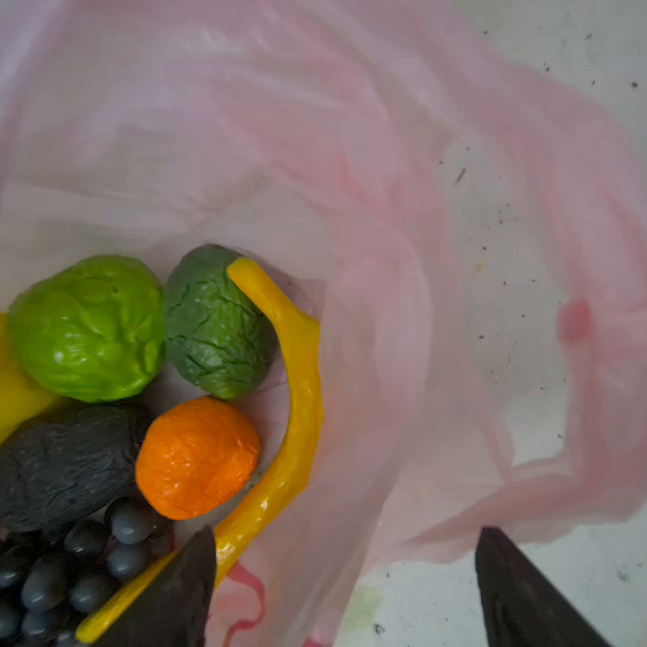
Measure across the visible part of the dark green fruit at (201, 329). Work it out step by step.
Physical size ≈ 4.5 cm
Edges: (166, 346), (255, 305)
Apparent size = √((255 − 166)² + (346 − 305)²) = 98 px
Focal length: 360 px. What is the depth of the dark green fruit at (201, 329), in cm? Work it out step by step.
Depth = focal length × physical size ÷ apparent size = 360 × 4.5 ÷ 98 = 16.5 cm
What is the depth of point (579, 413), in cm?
17.4
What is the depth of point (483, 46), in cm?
21.3
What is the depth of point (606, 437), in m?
0.17
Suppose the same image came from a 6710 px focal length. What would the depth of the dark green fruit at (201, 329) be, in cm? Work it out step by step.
Depth = focal length × physical size ÷ apparent size = 6710 × 4.5 ÷ 98 = 308.1 cm
